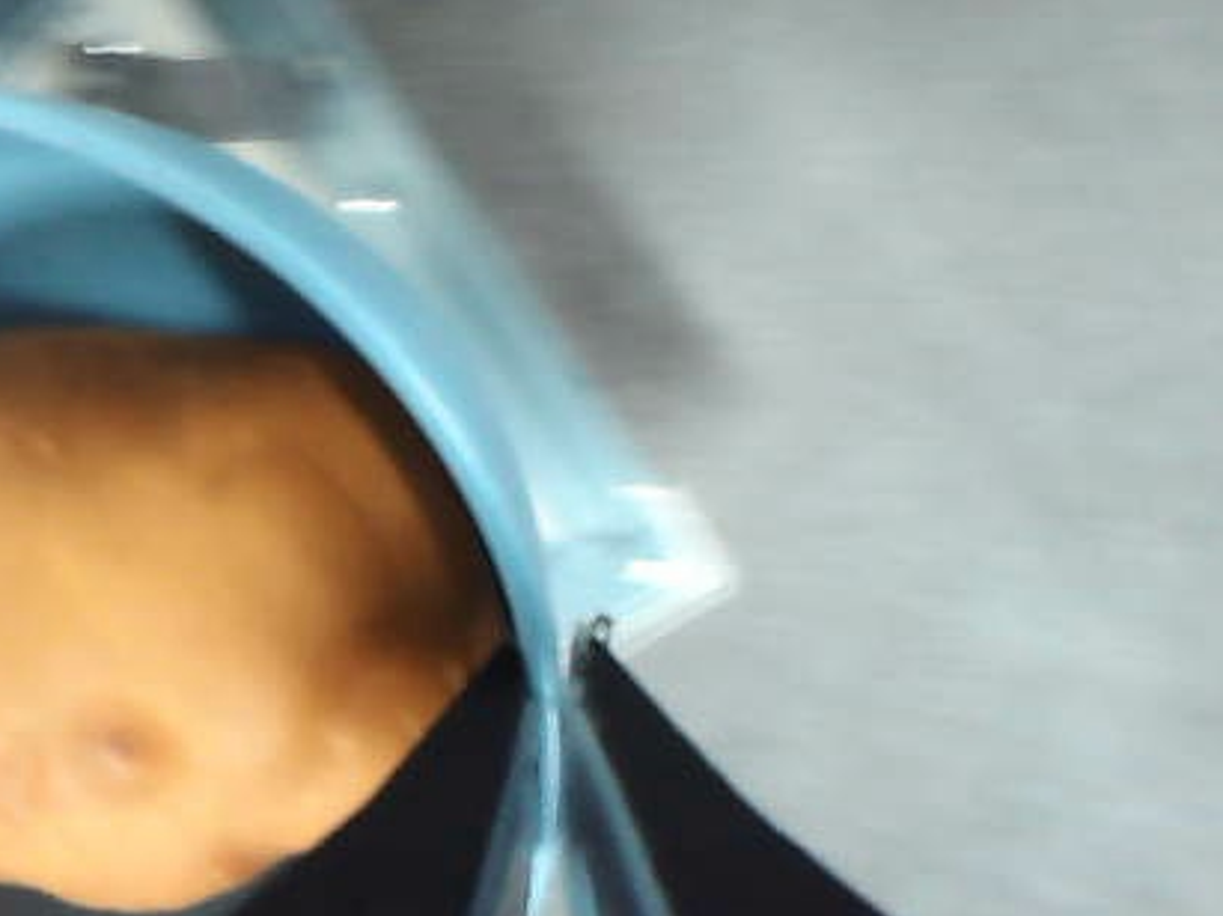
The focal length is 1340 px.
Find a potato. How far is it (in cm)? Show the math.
Position in the image: (78, 605)
Opposite edges: (66, 902), (118, 331)
Apparent size = sqrt((118 - 66)^2 + (902 - 331)^2) = 573 px
Actual size ≈ 5.8 cm
Depth = focal length * actual size / apparent size = 1340 * 5.8 / 573 = 13.6 cm
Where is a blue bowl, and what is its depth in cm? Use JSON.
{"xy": [37, 188], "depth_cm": 13.9}
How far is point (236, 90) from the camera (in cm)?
23.0
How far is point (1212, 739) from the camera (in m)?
0.244
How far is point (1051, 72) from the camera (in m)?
0.229
